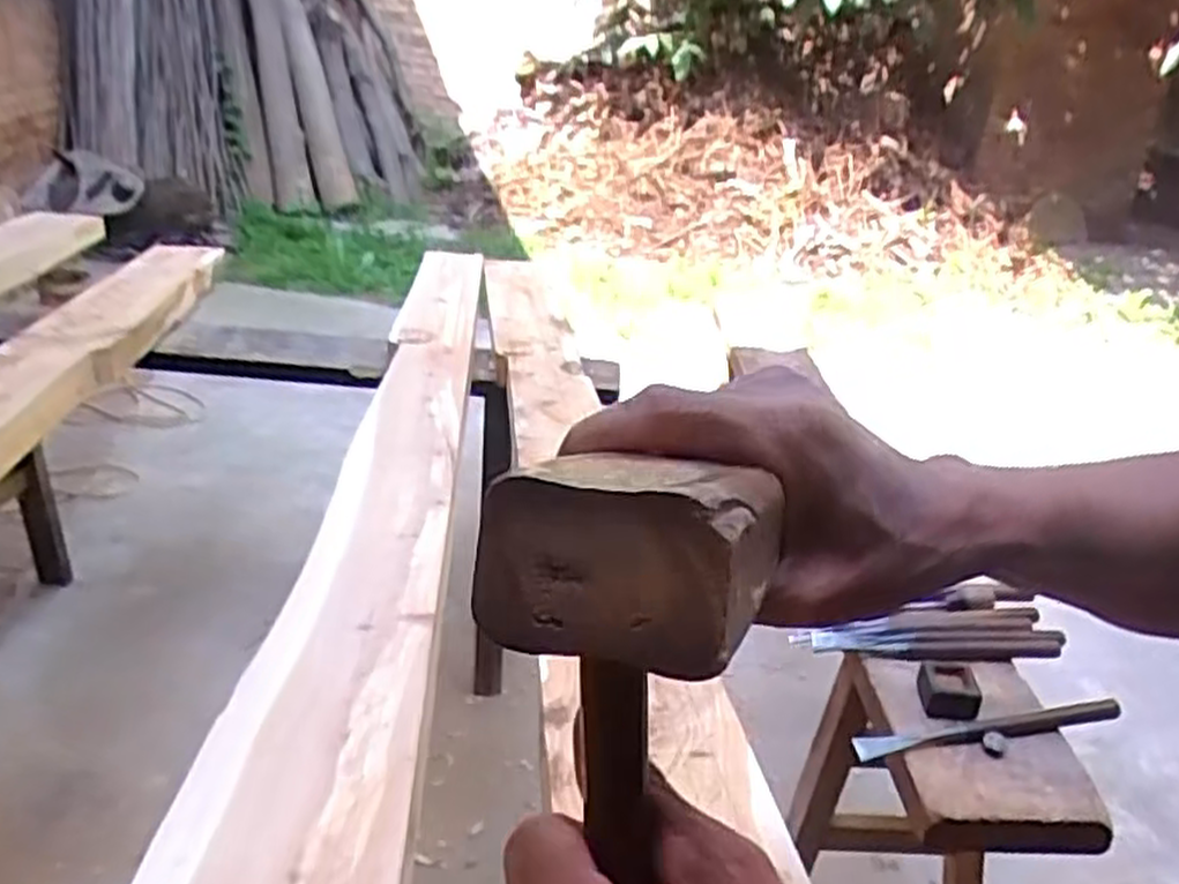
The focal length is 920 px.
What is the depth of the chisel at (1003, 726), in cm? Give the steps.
Endpoints: (854, 752), (1121, 709)
Actual span: about 22.8 cm
Span in the image = sqrt((1121 - 854)^2 + (752 - 709)^2) = 270 px
Depth = focal length * actual span / span in the image = 920 * 22.8 / 270 = 77.7 cm
